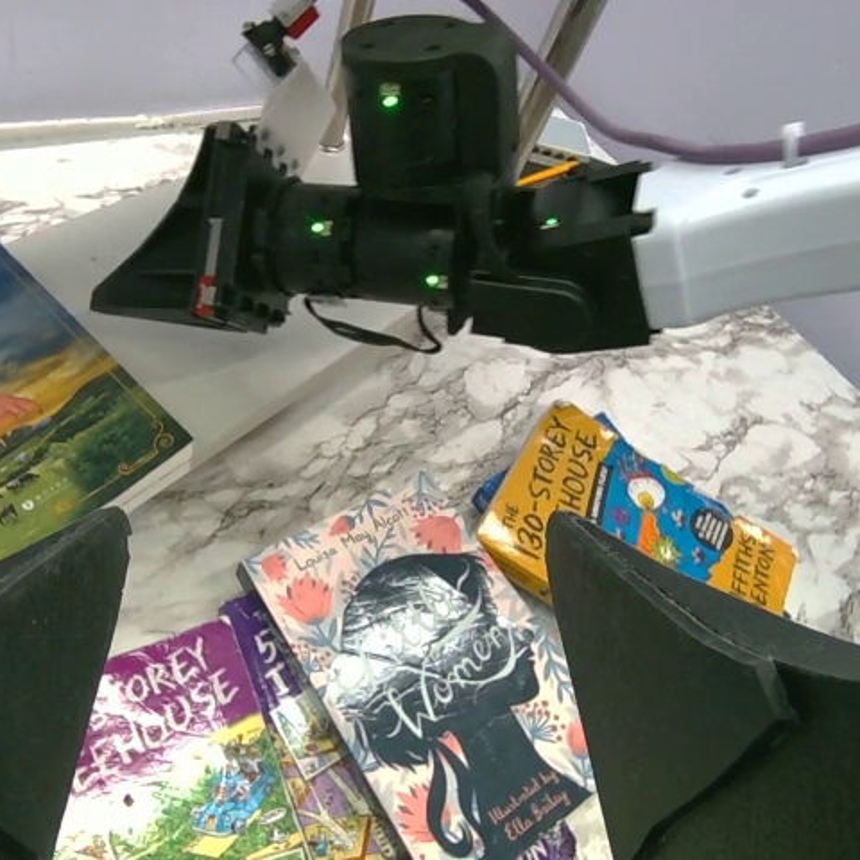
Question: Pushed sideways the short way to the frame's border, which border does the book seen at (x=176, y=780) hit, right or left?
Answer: Left

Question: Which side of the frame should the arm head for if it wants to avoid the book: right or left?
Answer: Right

